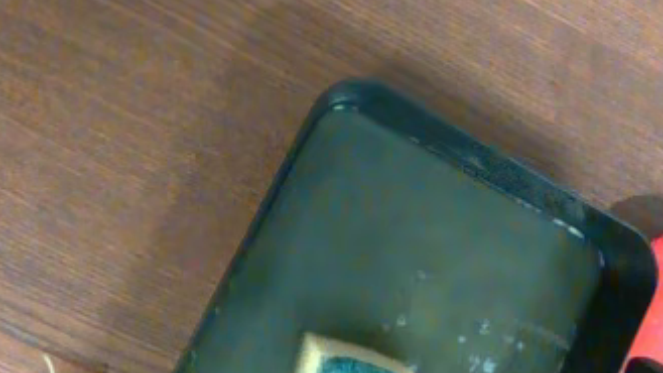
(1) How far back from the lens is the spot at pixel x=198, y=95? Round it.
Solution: Around 32 cm.
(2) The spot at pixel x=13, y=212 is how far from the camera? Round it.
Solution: Around 30 cm.
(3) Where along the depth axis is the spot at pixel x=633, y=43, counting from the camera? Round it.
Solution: Around 37 cm.
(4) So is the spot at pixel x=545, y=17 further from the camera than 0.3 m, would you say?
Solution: Yep.
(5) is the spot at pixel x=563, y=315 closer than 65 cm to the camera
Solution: Yep.
